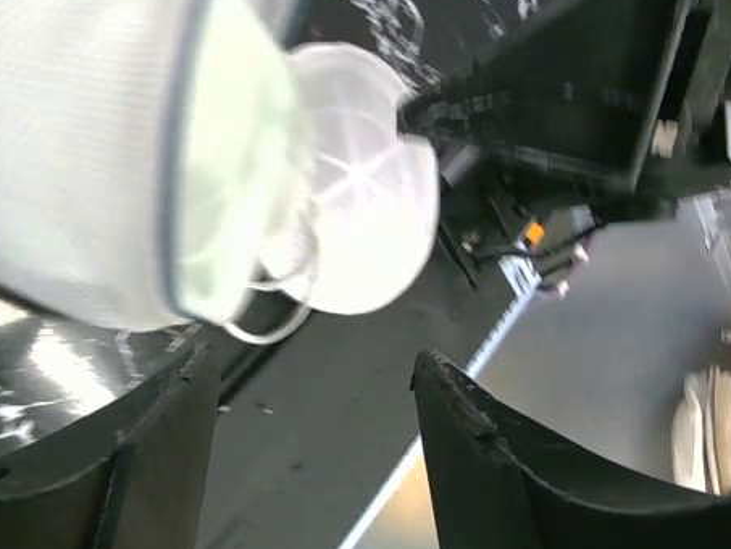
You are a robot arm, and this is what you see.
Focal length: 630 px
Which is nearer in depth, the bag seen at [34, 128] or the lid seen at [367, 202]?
bag

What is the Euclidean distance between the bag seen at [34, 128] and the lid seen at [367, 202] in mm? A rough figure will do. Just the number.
211

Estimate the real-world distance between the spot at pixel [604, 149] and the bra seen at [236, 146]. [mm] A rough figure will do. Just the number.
126

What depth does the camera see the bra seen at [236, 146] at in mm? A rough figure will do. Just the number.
231

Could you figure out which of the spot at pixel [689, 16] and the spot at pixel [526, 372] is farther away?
spot at pixel [526, 372]

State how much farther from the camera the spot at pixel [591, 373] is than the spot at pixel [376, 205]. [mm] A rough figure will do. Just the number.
174

